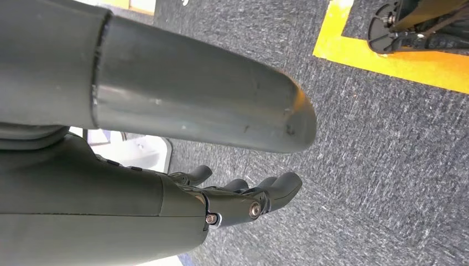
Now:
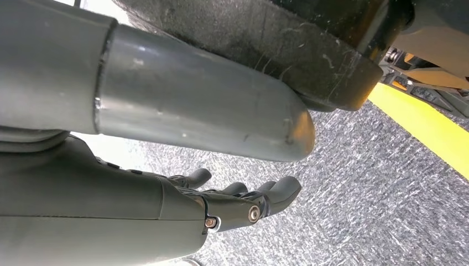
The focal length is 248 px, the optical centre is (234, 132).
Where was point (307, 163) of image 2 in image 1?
[345, 162]
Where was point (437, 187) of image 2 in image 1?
out of view
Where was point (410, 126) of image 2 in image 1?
[440, 81]
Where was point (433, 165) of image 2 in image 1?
out of view
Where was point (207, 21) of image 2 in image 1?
out of view
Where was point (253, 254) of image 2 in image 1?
out of view
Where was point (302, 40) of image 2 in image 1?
out of view
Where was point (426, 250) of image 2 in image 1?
out of view
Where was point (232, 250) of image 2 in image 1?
out of view
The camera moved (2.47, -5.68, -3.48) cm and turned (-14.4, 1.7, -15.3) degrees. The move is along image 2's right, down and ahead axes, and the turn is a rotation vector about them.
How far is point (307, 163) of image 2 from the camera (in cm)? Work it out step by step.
Match in image 1: (345, 162)
Lens distortion: small
With the camera's turn undone = (345, 162) rotated by (14.4, -1.7, 15.3) degrees = (332, 127)
Shift in y = 127 − 163 = -36 px
Pixels from centre = 127 − 132 = -5 px
Depth = (focal length × move down − pixels from centre × move ahead) / shift = (248 × (-5.68) − (-5) × (-3.48)) / (-36) = (-1408.64 − 17.4) / (-36) = -1426.04 / (-36) = 39.6 cm
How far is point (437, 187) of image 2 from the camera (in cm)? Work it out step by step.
Match in image 1: out of view, so can't triangulate
Estimated depth ≈ 29.9 cm
